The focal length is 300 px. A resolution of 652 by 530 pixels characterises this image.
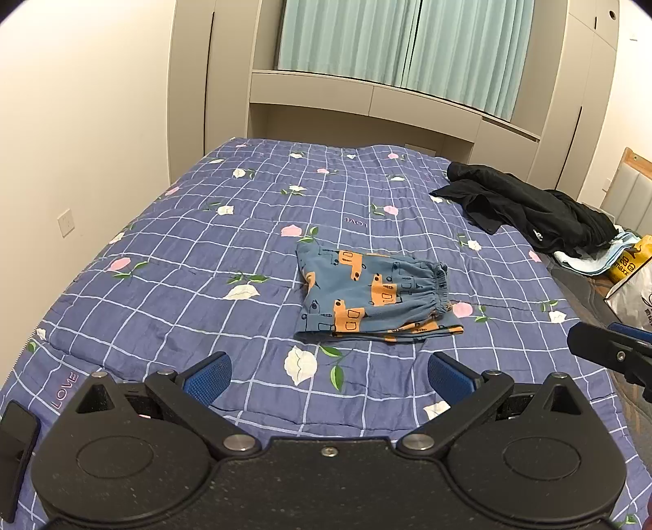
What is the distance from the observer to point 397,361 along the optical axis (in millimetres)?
393

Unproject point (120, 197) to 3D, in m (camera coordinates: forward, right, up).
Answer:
(1.308, -1.122, 0.444)

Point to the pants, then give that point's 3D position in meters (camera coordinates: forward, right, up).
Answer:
(373, 295), at (0.469, 0.064, -0.024)

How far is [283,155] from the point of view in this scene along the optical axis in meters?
1.041

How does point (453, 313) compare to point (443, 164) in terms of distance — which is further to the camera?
point (443, 164)

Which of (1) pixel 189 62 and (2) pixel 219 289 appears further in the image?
(1) pixel 189 62

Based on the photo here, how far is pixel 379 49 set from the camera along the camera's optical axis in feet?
5.497

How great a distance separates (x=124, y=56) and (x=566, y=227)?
205.9 centimetres

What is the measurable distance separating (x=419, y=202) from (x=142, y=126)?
5.099 ft

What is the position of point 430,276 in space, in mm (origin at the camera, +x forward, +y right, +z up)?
(486, 163, 7)

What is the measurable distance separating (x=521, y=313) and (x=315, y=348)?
0.403 meters

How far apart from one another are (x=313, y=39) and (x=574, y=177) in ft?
7.001

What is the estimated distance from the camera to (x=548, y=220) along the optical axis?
0.837 metres

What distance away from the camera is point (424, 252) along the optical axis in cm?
61.9

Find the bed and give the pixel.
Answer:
(195, 261)

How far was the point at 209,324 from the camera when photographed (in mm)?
391

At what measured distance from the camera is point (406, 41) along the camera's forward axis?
63.46 inches

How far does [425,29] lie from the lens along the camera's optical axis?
1.532 metres

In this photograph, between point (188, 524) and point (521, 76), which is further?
point (521, 76)
